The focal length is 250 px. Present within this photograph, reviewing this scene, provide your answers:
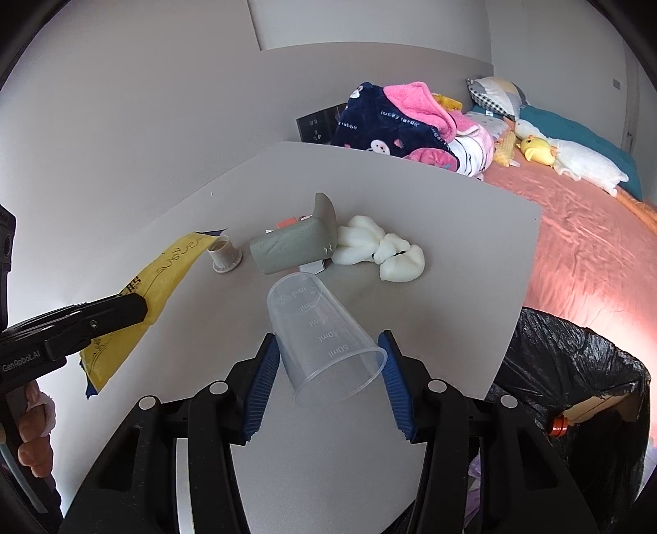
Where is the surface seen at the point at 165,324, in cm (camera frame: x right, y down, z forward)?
(-15.6, 4.5, 20.1)

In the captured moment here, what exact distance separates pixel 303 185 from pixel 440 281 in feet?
0.722

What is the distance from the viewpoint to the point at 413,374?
81 millimetres

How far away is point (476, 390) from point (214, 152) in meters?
0.497

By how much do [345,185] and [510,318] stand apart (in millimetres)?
235

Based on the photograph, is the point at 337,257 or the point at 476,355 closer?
the point at 476,355

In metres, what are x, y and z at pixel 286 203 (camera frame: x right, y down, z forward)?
(-0.052, -0.088, 0.294)

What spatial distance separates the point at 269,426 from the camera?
0.132m

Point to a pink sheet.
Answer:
(596, 247)

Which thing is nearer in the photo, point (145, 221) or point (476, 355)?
point (476, 355)

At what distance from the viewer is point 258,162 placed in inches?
16.41

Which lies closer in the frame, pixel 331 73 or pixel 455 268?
pixel 455 268

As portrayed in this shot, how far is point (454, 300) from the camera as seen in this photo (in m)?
0.168

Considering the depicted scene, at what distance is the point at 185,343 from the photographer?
0.183 metres

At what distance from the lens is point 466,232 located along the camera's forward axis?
21.0 cm

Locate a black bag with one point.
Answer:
(575, 370)

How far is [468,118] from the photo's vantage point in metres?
0.583

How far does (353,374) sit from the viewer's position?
112 millimetres

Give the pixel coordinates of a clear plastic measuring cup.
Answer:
(324, 341)

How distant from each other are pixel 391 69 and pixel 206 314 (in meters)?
0.860

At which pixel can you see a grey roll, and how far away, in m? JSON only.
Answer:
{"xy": [287, 247], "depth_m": 0.173}
